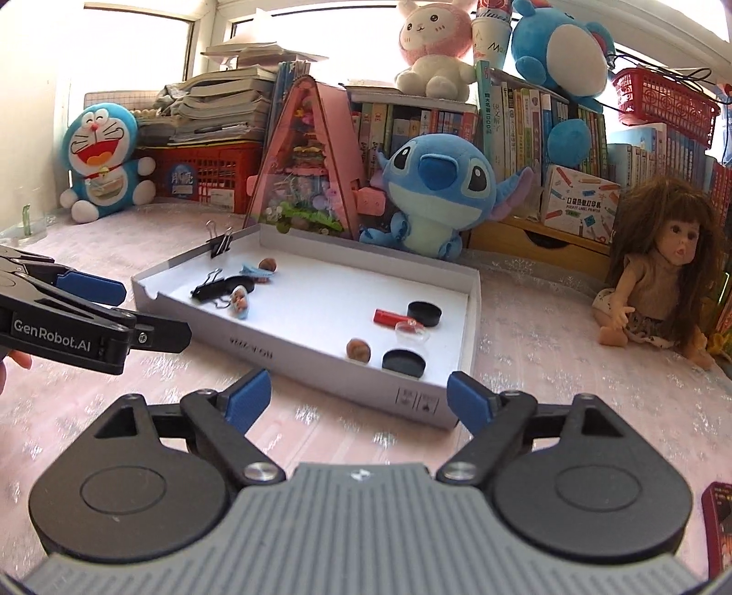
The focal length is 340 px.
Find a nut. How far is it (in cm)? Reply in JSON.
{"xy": [357, 350], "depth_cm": 25.4}
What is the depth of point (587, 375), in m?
0.267
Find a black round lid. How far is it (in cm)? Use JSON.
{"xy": [397, 360], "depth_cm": 26.0}
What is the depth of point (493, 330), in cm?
32.8
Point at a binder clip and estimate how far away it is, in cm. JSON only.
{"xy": [219, 244], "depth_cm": 37.7}
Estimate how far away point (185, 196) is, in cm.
62.3
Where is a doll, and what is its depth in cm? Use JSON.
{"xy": [641, 273], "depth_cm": 33.3}
